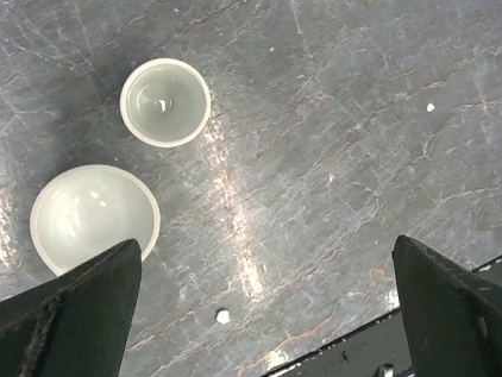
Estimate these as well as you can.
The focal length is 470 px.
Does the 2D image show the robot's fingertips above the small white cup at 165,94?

Nope

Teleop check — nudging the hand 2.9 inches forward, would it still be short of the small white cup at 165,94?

Yep

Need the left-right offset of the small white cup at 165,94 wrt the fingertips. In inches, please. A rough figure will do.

2 inches left

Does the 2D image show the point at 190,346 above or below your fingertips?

Below

